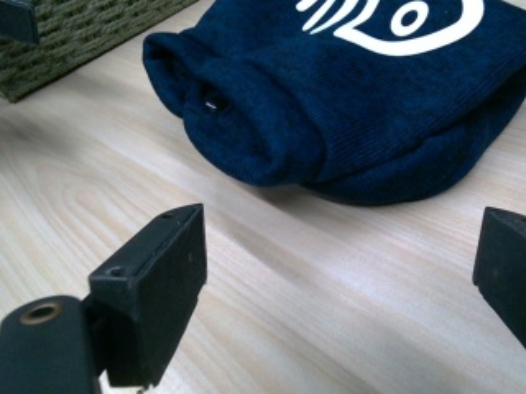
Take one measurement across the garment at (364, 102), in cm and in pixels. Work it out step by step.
Physical size: about 19.1 cm
Opposite edges: (163, 102), (521, 102)
Size in the image = 521 - 163 = 358 px
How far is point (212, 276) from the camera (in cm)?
15.9
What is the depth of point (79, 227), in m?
0.194
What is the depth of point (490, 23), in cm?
16.3
